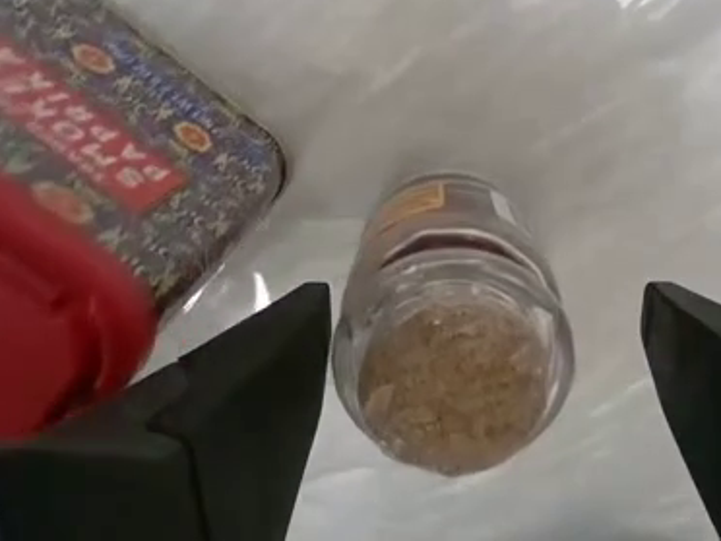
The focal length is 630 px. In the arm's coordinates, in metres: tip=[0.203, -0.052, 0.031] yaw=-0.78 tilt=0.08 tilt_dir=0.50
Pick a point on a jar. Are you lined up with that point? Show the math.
Jar: pixel (454, 338)
Going straight down, the gripper lands at: (489, 307)
Error right in the picture ≈ -0.007 m
Error up in the picture ≈ 0.003 m
Picture right, in the arm's axes = (cos(yaw), sin(yaw)) = (cos(-0.78), sin(-0.78)) = (0.711, -0.703)
Picture up, in the arm's axes = (-sin(yaw), cos(yaw)) = (0.703, 0.711)
Move = error right × picture right + error up × picture up = -0.007 × (0.711, -0.703) + 0.003 × (0.703, 0.711) = (-0.003, 0.007) m
Target = tip + move = (0.203, -0.052) + (-0.003, 0.007) = (0.200, -0.045) m
Length of the move = √((-0.003)² + 0.007²) = 0.008 m
Lined up (within 0.02 m)? 0.008 < 0.02, so yes
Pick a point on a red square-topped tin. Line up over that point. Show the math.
Red square-topped tin: pixel (41, 179)
Going straight down, the gripper lands at: (489, 307)
Error right in the picture ≈ -0.059 m
Error up in the picture ≈ 0.030 m
Picture right, in the arm's axes = (cos(yaw), sin(yaw)) = (cos(-0.78), sin(-0.78)) = (0.711, -0.703)
Picture up, in the arm's axes = (-sin(yaw), cos(yaw)) = (0.703, 0.711)
Move = error right × picture right + error up × picture up = -0.059 × (0.711, -0.703) + 0.030 × (0.703, 0.711) = (-0.021, 0.063) m
Target = tip + move = (0.203, -0.052) + (-0.021, 0.063) = (0.182, 0.011) m
Length of the move = √((-0.021)² + 0.063²) = 0.066 m
Already lined up (within 0.02 m)? 0.066 ≥ 0.02, so no
